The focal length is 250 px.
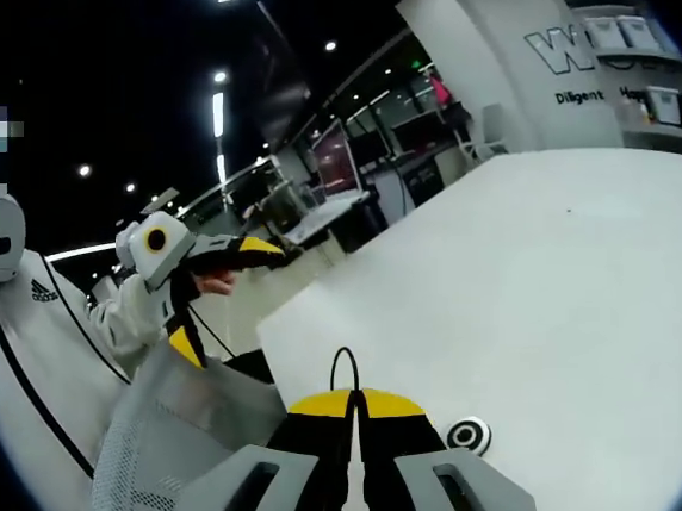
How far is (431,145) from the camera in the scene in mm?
2223

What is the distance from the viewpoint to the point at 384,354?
311mm

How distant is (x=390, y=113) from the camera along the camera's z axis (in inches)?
140.20

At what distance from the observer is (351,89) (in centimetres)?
375.6

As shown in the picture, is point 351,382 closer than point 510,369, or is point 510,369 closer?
point 510,369

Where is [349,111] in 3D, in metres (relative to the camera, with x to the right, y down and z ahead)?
(0.124, -2.597, 4.011)

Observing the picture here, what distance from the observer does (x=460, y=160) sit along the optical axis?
2.169 metres

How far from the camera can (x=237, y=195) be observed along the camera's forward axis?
139.46 inches

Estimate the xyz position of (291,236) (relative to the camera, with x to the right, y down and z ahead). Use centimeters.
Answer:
(-15.9, -6.1, 80.1)

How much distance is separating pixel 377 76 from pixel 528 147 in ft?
9.257

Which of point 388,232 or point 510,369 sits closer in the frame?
point 510,369

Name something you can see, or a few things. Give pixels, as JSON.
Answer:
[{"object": "white jacket", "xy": [44, 319]}]

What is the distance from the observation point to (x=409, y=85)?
3.008 m

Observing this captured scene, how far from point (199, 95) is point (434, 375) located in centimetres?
343.4

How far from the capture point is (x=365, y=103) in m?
3.745

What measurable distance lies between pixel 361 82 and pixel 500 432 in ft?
15.081

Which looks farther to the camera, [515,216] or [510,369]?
[515,216]

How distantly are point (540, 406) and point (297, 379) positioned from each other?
320 millimetres
